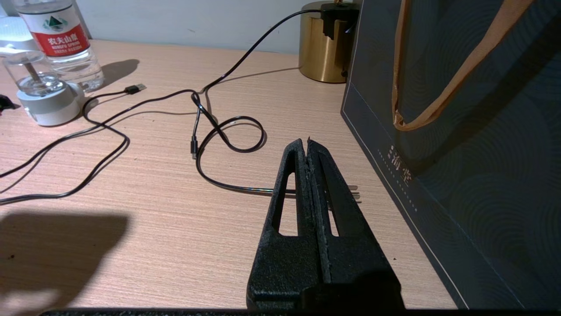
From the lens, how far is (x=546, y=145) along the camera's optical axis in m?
0.15

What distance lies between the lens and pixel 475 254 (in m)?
0.20

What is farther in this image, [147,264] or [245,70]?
[245,70]

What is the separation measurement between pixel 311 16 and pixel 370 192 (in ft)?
1.00

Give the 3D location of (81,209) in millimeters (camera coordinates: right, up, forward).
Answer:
(-206, -52, 290)

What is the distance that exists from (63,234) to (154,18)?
1.695ft

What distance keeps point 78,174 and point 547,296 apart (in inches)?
16.65

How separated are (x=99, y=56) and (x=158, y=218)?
45.0cm

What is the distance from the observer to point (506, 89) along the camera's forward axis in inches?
6.36

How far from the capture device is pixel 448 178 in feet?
0.71

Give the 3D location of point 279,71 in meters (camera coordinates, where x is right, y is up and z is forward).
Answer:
(-0.003, 0.156, 0.512)

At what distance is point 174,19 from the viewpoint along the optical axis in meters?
0.61

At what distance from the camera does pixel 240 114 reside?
0.42 meters

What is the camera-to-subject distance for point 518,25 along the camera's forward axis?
15.1 cm

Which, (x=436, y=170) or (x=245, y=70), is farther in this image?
(x=245, y=70)

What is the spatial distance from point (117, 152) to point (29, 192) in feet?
0.31

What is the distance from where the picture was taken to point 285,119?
0.41m

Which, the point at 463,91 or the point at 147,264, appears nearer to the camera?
the point at 463,91

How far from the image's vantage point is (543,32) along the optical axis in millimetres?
140

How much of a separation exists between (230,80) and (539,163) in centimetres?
42.7

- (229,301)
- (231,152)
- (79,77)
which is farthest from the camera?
(79,77)

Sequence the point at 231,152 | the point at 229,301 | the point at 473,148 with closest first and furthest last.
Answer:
the point at 473,148, the point at 229,301, the point at 231,152

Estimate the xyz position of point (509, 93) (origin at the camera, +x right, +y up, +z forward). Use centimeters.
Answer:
(13.1, 3.7, 16.1)
